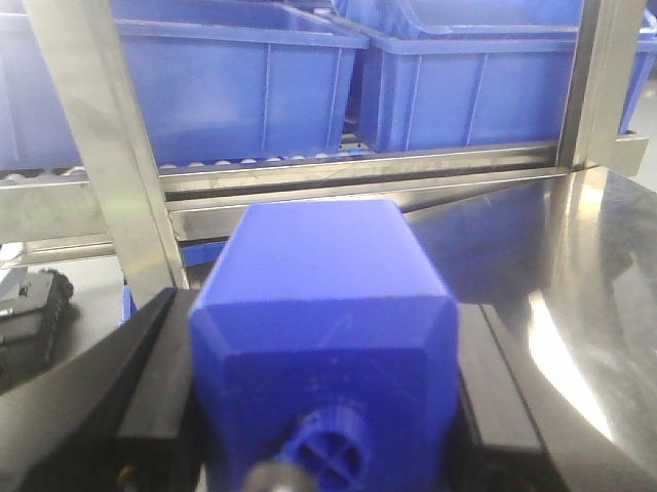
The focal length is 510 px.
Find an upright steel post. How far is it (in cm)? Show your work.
Position in the image: (113, 154)
Opposite edges: (80, 154), (146, 130)
Size in pixels = √((146 - 80)² + (154 - 130)²) = 70 px
Actual size ≈ 6.6 cm
Depth = focal length × actual size / size in pixels = 510 × 6.6 / 70 = 48.1 cm
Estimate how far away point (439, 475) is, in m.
0.086
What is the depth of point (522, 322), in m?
0.476
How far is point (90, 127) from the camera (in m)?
0.482
